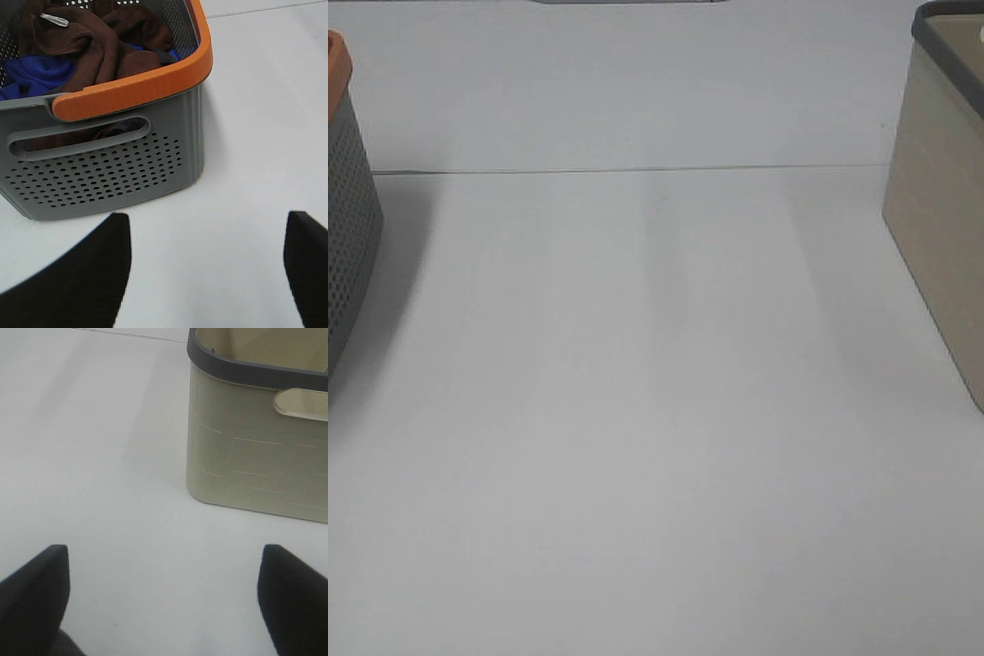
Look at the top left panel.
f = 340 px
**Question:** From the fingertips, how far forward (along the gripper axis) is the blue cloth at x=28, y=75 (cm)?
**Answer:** Around 35.5 cm forward.

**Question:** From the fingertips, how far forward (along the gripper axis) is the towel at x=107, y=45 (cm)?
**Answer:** Around 36.6 cm forward.

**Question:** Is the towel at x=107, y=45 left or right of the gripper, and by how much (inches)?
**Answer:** Looks like 4.9 in to the left.

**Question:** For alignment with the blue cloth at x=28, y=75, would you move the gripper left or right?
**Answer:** My answer: left.

